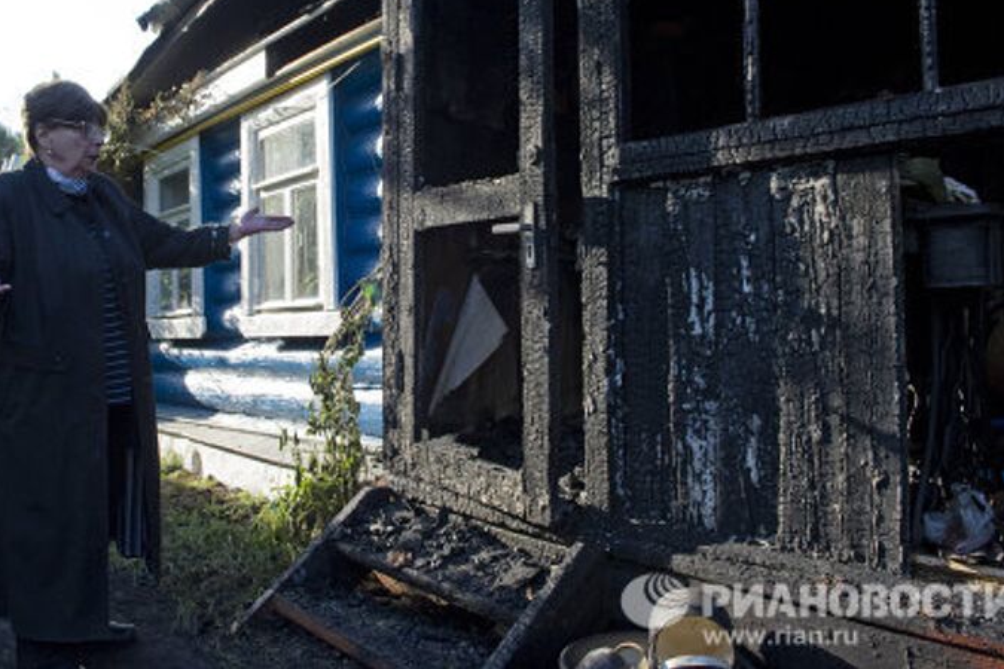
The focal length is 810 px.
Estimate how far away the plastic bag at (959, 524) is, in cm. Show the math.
Endpoints: (922, 520), (994, 520)
True size ≈ 19.5 cm
Size in pixels = 994 - 922 = 72 px
Depth = focal length × true size / size in pixels = 810 × 19.5 / 72 = 219.4 cm
